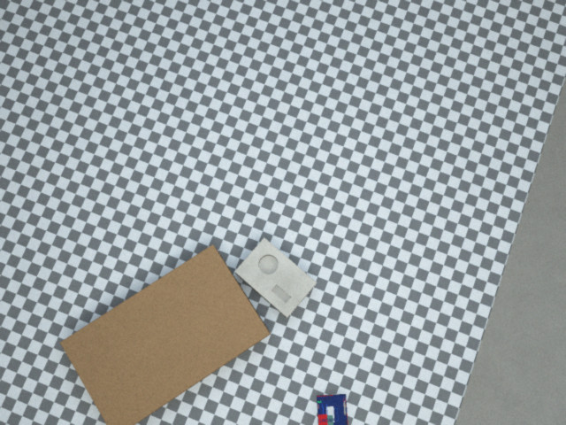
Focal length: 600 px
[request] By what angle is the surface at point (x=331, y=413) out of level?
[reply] 0 deg
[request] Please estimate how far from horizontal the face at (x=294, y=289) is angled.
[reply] 0 deg
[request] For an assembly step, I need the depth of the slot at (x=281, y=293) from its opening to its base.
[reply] 0.007 m
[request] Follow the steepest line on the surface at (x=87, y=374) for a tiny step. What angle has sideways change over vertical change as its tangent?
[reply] 90 deg
